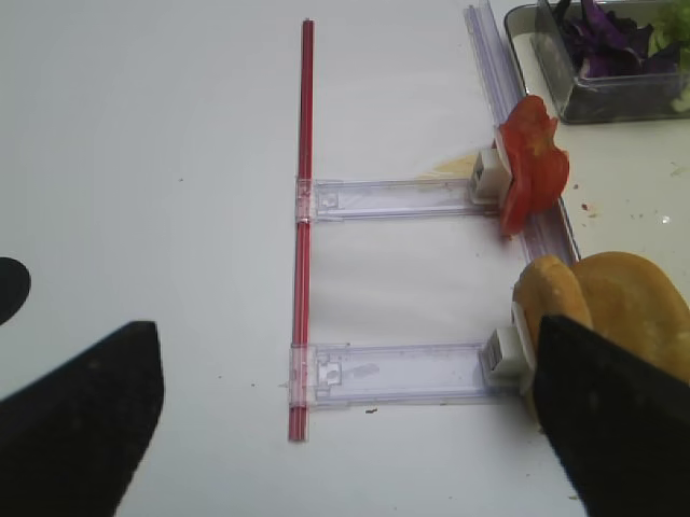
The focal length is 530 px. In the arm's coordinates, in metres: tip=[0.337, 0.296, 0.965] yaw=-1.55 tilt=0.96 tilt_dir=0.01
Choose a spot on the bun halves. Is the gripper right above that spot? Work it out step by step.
Bun halves: at (615, 303)
Where the gripper would land: (343, 491)
Error right in the picture ≈ 0.143 m
Error up in the picture ≈ 0.078 m
Picture right, in the arm's axes = (cos(yaw), sin(yaw)) = (cos(-1.55), sin(-1.55)) = (0.021, -1.000)
Picture up, in the arm's axes = (-sin(yaw), cos(yaw)) = (1.000, 0.021)
Move = error right × picture right + error up × picture up = 0.143 × (0.021, -1.000) + 0.078 × (1.000, 0.021) = (0.081, -0.141) m
Goal = tip + move = (0.337, 0.296) + (0.081, -0.141) = (0.418, 0.155) m
Length of the move = √(0.081² + (-0.141)²) = 0.163 m
Lined up (within 0.02 m)? 0.163 ≥ 0.02, so no
